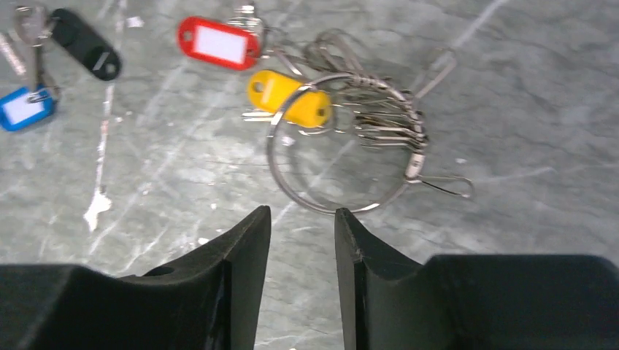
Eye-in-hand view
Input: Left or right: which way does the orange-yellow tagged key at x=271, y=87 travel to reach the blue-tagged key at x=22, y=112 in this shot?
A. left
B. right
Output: A
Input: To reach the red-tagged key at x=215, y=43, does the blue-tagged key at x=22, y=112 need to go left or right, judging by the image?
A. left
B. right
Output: B
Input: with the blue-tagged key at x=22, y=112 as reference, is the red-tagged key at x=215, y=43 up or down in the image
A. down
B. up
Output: B
